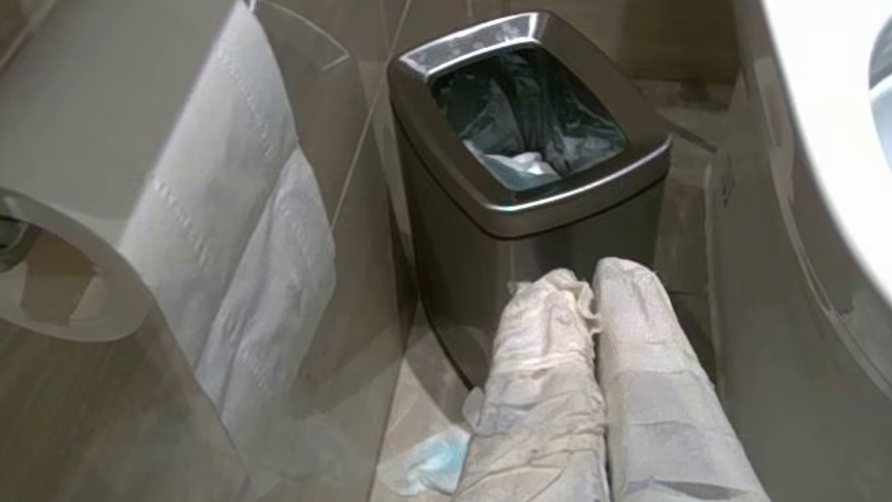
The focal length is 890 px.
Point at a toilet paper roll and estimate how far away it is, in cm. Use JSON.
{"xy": [126, 145], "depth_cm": 22.6}
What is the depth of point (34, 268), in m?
0.225
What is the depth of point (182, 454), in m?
0.459
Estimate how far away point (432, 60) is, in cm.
75.7
